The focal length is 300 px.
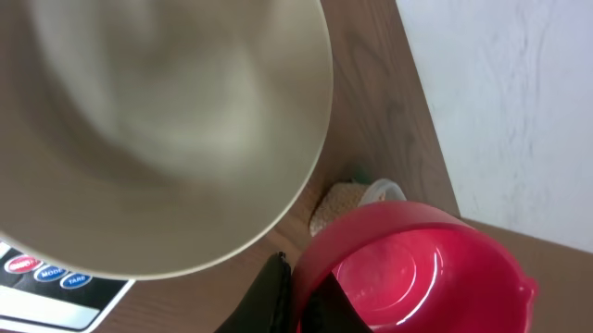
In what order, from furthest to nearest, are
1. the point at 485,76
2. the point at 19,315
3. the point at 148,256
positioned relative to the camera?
the point at 485,76 → the point at 19,315 → the point at 148,256

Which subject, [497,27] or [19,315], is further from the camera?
[497,27]

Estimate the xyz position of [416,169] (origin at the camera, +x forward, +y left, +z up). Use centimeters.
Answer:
(55.1, -21.5, -0.5)

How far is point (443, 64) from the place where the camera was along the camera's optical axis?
434 mm

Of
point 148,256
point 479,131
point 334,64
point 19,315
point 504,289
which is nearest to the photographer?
point 504,289

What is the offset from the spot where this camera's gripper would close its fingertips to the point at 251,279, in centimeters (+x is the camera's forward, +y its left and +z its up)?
(21.9, 4.9, -8.5)

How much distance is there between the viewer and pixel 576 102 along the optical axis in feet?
1.24

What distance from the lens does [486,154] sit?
0.55 m

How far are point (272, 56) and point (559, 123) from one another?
1.459 ft

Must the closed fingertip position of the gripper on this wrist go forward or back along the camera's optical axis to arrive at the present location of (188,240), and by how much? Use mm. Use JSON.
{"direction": "forward", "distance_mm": 56}

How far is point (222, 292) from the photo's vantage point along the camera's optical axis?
11.42 inches

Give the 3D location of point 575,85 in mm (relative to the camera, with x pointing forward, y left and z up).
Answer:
(361, -335, 98)

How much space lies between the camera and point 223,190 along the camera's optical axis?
186 millimetres

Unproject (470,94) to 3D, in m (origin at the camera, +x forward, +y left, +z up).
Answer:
(0.456, -0.261, 0.110)

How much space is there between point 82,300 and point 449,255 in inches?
8.42

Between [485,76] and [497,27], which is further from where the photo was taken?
[485,76]

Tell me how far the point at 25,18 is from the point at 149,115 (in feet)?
0.22

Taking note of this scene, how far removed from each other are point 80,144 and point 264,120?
0.345ft

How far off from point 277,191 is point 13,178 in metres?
0.12

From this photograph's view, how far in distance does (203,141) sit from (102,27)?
0.08 m

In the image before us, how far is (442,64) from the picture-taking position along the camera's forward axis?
435 mm

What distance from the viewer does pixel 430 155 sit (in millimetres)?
582

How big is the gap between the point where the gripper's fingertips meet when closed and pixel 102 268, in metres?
0.08

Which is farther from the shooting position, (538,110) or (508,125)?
(508,125)

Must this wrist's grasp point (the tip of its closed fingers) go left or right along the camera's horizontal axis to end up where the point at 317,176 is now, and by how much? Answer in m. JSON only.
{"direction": "right", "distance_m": 0.022}

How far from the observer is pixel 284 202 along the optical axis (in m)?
0.18

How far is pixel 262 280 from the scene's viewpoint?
0.07 meters
